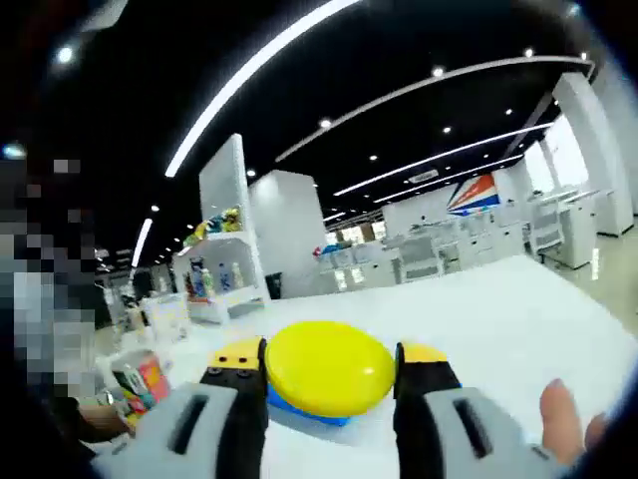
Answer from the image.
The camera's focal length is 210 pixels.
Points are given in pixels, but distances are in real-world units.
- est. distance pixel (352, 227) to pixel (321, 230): 2.27 m
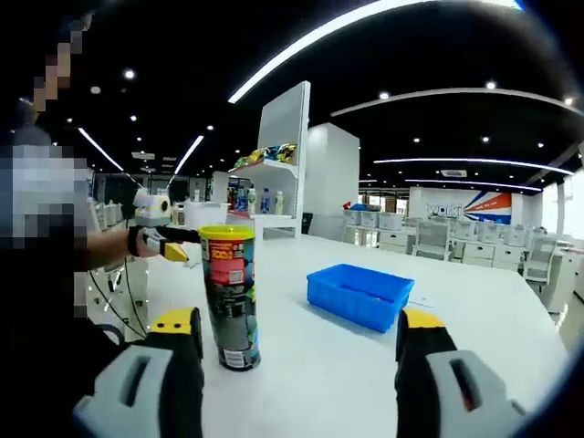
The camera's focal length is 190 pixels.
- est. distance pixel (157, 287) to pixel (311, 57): 2.83 m
